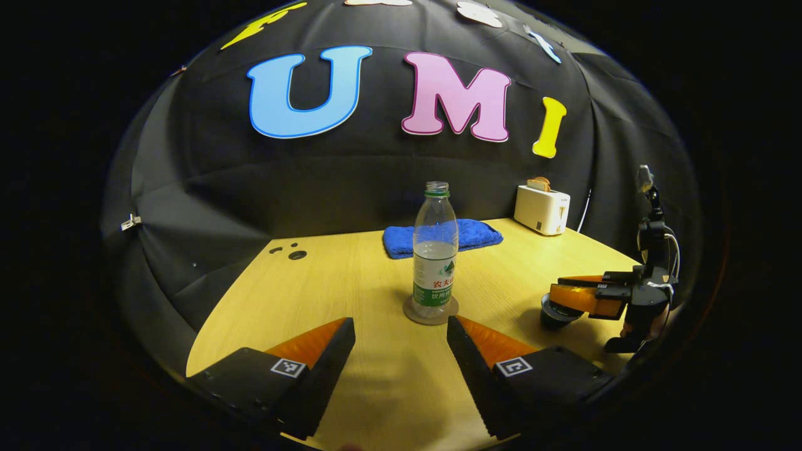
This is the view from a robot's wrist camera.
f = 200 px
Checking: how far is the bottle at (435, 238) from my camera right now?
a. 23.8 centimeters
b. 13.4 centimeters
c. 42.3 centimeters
a

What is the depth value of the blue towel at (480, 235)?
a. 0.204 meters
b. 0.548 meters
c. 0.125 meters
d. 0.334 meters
b

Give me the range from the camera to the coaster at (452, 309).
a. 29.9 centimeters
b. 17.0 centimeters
a

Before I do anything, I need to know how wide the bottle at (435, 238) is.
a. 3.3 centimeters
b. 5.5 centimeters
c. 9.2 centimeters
b

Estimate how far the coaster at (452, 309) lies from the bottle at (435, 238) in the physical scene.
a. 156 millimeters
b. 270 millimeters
a

